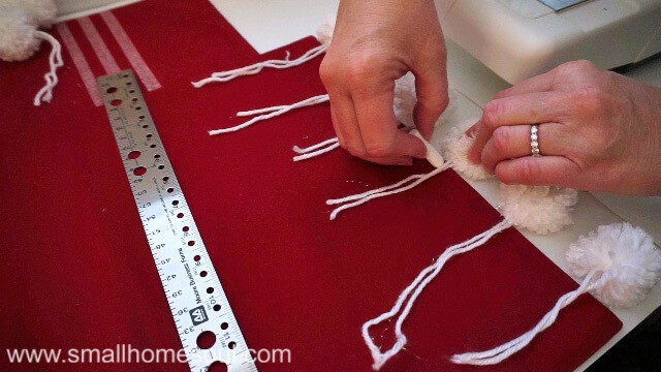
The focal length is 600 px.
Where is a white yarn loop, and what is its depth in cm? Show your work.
Position in the image: (528, 335)
Opposite edges: (455, 363), (601, 280)
Apparent size = √((601 - 455)² + (363 - 280)²) = 168 px
True size ≈ 12.0 cm
Depth = focal length × true size / apparent size = 600 × 12.0 / 168 = 42.9 cm
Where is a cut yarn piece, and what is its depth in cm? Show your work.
Position in the image: (277, 63)
Opposite edges: (195, 87), (332, 37)
Apparent size = √((332 - 195)² + (87 - 37)²) = 146 px
True size ≈ 15.3 cm
Depth = focal length × true size / apparent size = 600 × 15.3 / 146 = 62.9 cm
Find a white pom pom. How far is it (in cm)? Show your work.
Position in the image: (537, 207)
Opposite edges: (500, 203), (570, 210)
Apparent size = √((570 - 500)² + (210 - 203)²) = 70 px
True size ≈ 5.7 cm
Depth = focal length × true size / apparent size = 600 × 5.7 / 70 = 48.9 cm
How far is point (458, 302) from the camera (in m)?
0.457
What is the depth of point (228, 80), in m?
0.610
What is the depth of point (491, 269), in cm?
47.2
